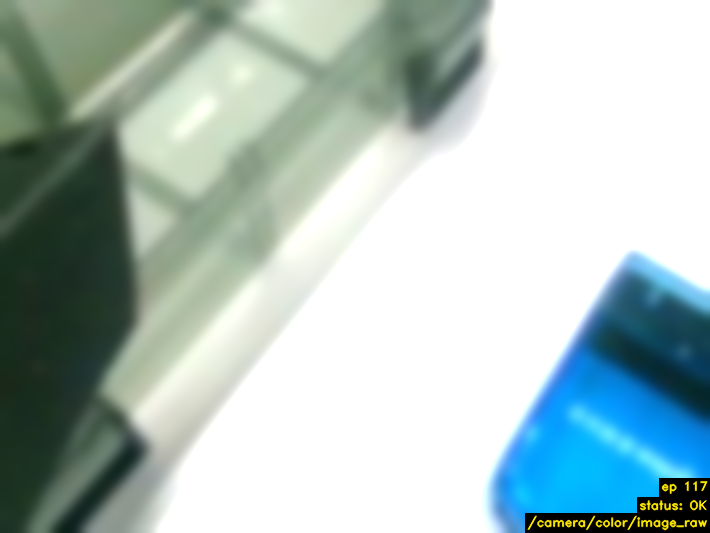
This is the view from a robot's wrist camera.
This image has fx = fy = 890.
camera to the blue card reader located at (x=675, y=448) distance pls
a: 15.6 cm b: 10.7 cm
a
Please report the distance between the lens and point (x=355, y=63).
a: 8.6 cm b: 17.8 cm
b
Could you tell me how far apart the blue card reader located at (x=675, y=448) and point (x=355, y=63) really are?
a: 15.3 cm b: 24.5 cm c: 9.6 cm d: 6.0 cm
c
